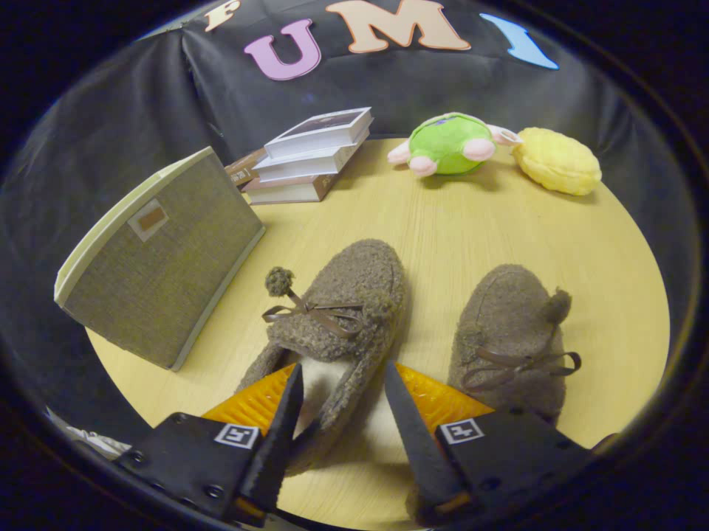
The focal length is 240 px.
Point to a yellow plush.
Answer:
[556, 163]

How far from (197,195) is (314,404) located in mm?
285

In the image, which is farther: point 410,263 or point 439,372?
point 410,263

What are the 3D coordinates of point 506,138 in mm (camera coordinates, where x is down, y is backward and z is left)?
(-243, -285, -250)

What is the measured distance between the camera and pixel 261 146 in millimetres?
854

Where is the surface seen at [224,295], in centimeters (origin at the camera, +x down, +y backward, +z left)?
(4.5, -29.4, 17.6)

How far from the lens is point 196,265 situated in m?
0.254

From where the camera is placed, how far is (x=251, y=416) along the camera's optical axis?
3.11 inches

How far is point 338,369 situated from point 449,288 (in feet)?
0.458

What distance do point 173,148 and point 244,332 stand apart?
93.0cm

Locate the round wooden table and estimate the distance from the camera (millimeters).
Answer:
[461,228], 283 millimeters

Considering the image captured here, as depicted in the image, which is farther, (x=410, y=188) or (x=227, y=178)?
(x=410, y=188)

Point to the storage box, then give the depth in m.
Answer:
(162, 262), 0.205 m

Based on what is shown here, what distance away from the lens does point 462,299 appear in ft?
0.721

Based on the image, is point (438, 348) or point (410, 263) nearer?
point (438, 348)

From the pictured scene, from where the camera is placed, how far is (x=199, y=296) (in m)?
0.262

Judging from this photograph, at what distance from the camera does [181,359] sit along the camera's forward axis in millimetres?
223

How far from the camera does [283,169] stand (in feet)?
1.208

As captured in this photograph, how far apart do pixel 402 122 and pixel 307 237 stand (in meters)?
0.620

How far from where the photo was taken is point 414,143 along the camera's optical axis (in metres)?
0.342

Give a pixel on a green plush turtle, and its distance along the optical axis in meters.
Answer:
(450, 143), 0.296 meters
